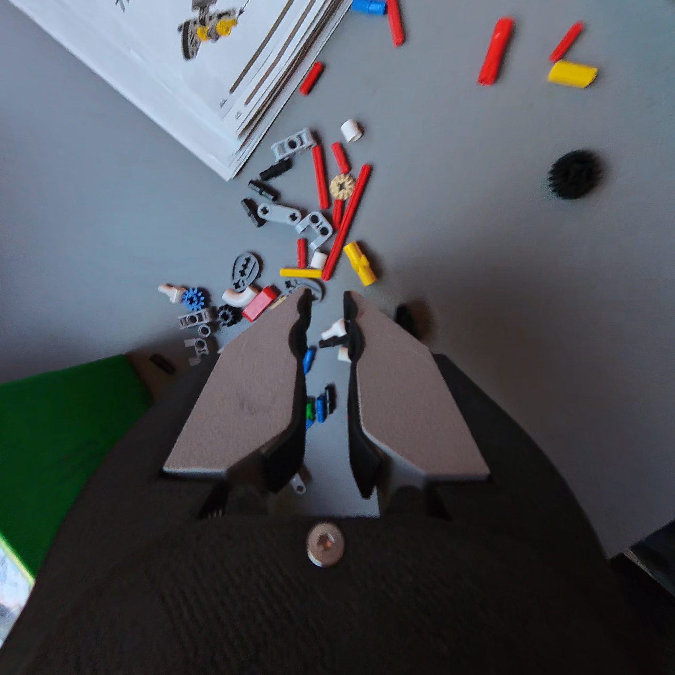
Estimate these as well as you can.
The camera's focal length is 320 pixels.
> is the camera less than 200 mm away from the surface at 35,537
Yes.
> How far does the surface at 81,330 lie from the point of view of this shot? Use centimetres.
20.1 cm.
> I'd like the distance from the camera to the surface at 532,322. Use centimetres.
17.3 cm.
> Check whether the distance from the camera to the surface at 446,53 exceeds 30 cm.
No.
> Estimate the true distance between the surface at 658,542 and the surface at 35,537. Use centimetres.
33.9 cm.
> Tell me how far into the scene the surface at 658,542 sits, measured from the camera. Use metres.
0.219 m.
